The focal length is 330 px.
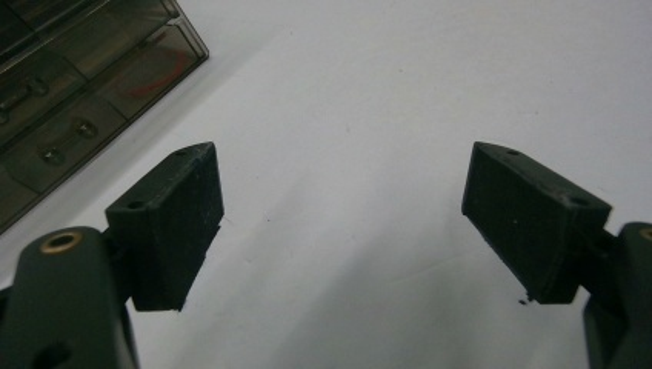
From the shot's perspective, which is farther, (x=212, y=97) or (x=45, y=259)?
(x=212, y=97)

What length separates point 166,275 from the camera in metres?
0.07

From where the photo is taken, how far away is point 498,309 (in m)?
0.10

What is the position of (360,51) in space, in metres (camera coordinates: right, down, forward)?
(0.021, -0.083, 0.207)

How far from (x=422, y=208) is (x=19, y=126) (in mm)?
230

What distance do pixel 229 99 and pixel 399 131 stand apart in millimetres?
120

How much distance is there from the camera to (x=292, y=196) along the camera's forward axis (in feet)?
0.51

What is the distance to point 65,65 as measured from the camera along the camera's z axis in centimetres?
20.1

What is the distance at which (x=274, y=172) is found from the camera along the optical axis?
167mm

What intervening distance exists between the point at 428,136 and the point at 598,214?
3.51 inches

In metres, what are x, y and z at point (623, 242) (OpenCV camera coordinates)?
(0.057, 0.011, 0.064)

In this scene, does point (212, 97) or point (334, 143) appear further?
point (212, 97)

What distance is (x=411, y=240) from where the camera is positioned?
125 millimetres

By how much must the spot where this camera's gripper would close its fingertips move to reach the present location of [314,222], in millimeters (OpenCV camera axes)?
(-10, 21, 35)

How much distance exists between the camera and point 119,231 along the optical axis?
0.227 ft

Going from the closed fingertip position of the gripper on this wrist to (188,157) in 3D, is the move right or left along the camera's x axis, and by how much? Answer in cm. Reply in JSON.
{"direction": "left", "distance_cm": 4.3}

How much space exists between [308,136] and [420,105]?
5.9cm

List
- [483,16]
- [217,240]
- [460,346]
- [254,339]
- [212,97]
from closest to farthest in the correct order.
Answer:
[460,346] < [254,339] < [217,240] < [483,16] < [212,97]

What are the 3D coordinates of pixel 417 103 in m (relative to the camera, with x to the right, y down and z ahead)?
(0.045, -0.040, 0.166)

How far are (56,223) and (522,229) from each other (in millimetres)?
238

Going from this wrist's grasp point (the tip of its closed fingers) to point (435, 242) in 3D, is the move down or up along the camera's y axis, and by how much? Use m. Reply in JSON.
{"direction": "down", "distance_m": 0.026}

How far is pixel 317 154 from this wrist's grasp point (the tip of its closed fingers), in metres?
0.06

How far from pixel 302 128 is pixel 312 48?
7.7cm

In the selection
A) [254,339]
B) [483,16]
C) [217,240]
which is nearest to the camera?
[254,339]

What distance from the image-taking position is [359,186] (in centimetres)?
14.6

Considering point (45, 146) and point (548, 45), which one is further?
point (45, 146)

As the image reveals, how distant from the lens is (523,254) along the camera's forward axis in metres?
0.08
